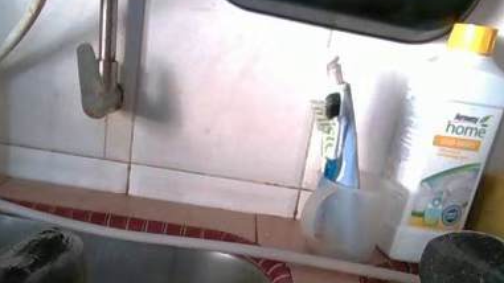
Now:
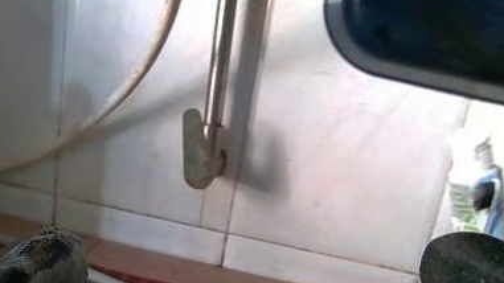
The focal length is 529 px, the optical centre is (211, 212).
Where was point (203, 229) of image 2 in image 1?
[107, 161]
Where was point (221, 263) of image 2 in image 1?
[127, 191]
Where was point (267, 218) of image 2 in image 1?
[165, 147]
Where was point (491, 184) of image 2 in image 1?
[336, 95]
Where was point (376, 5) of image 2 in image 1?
out of view
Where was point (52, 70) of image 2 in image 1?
out of view
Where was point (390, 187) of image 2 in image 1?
[270, 111]
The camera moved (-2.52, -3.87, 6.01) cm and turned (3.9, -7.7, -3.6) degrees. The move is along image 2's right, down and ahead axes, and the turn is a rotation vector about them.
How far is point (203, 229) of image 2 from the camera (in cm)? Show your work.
In image 1: (107, 161)
Lens distortion: small
Corrected for the turn = (107, 161) rotated by (-3.9, 7.7, 3.6) degrees = (182, 194)
Parallax in y = 194 - 229 = -35 px
Pixels from centre = 194 - 212 = -18 px
Depth = (focal length · move down - pixels from centre · move ahead) / parallax = (529 · (-3.87) - (-18) · 6.01) / (-35) = (-2047.23 - (-108.18)) / (-35) = -1939.05 / (-35) = 55.4 cm
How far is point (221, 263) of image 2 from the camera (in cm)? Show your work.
In image 1: (127, 191)
Lens distortion: small
Corrected for the turn = (127, 191) rotated by (-3.9, 7.7, 3.6) degrees = (199, 224)
Parallax in y = 224 - 263 = -39 px
Pixels from centre = 224 - 212 = 12 px
Depth = (focal length · move down - pixels from centre · move ahead) / parallax = (529 · (-3.87) - 12 · 6.01) / (-39) = (-2047.23 - 72.12) / (-39) = -2119.35 / (-39) = 54.3 cm
